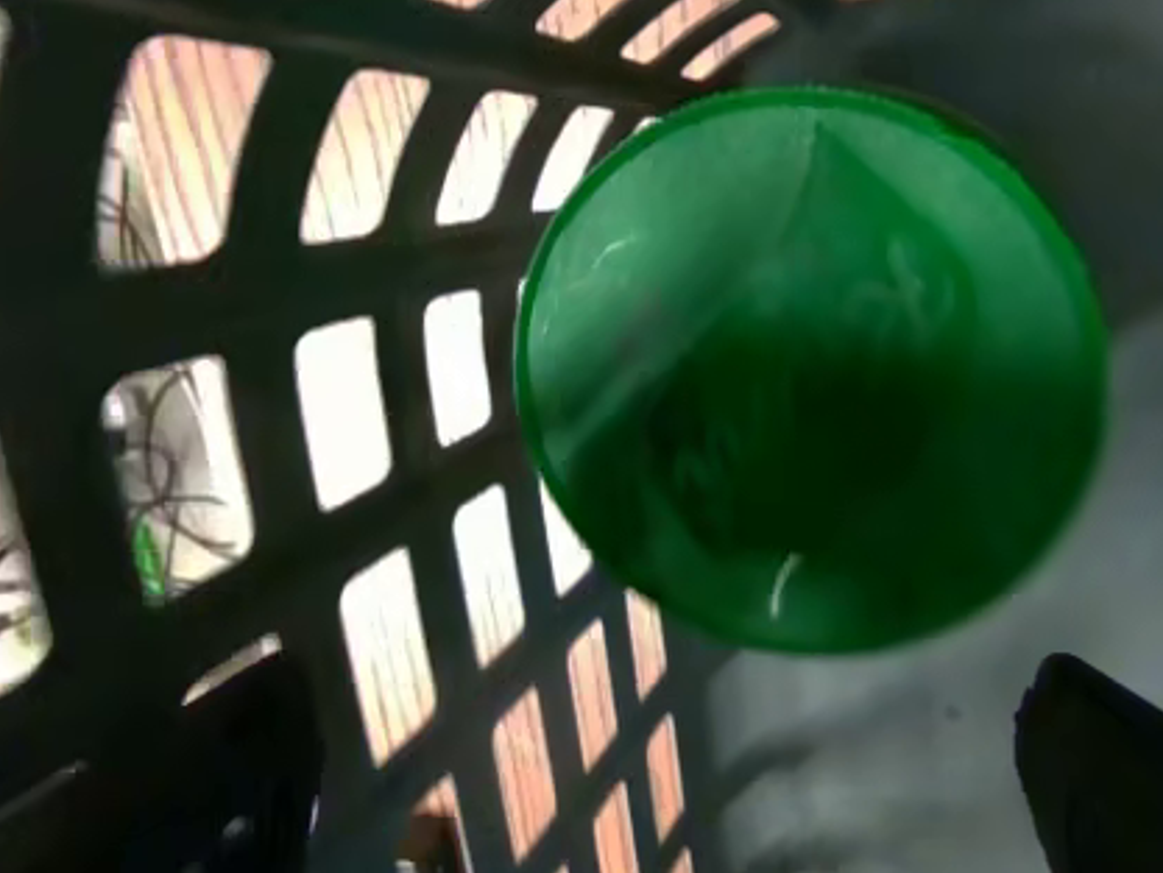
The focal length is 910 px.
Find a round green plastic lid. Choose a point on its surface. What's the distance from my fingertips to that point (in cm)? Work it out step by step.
Where the fingertips would meet: at (651, 703), depth ≈ 9.5 cm
Round green plastic lid: at (812, 338), depth ≈ 9.8 cm
Ahead = object depth - fingertip depth = 9.8 - 9.5 = 0.3 cm
Right of the fingertips ≈ 1.7 cm
Down from the fingertips ≈ -3.8 cm
Total distance = sqrt(ahead^2 + right^2 + down^2) = sqrt(0.3^2 + 1.7^2 + (-3.8)^2) = 4.2 cm
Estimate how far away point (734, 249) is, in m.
0.097
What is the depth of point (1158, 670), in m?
0.173
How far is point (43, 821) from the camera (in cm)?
6.1
